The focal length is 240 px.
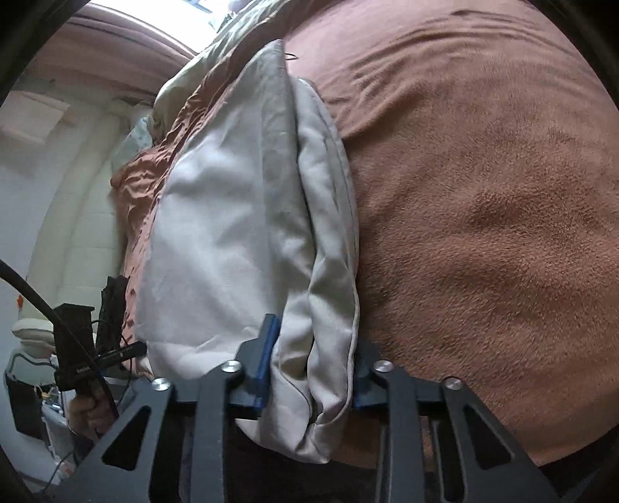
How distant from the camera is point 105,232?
0.860 metres

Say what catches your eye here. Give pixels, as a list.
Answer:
- blanket [484, 232]

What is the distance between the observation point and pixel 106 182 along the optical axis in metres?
0.915

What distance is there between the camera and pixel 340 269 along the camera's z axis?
10.6 centimetres

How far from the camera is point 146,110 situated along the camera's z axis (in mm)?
1106
